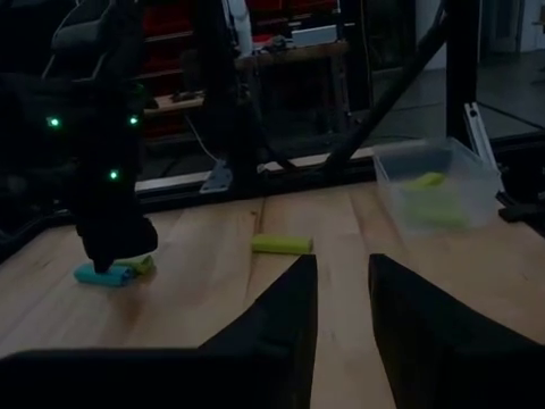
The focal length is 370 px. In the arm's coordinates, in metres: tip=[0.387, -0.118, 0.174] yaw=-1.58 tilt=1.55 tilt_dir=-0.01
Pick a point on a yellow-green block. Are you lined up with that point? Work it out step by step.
Yellow-green block: pixel (267, 243)
Going straight down, the gripper lands: below the picture
Error right in the picture ≈ -0.077 m
Error up in the picture ≈ 0.316 m
Picture right, in the arm's axes = (cos(yaw), sin(yaw)) = (cos(-1.58), sin(-1.58)) = (-0.009, -1.000)
Picture up, in the arm's axes = (-sin(yaw), cos(yaw)) = (1.000, -0.009)
Move = error right * picture right + error up * picture up = -0.077 * (-0.009, -1.000) + 0.316 * (1.000, -0.009) = (0.317, 0.074) m
Target = tip + move = (0.387, -0.118) + (0.317, 0.074) = (0.704, -0.044) m
Distance to move = sqrt(0.317^2 + 0.074^2) = 0.326 m
Lined up (within 0.02 m)? 0.326 >= 0.02, so no
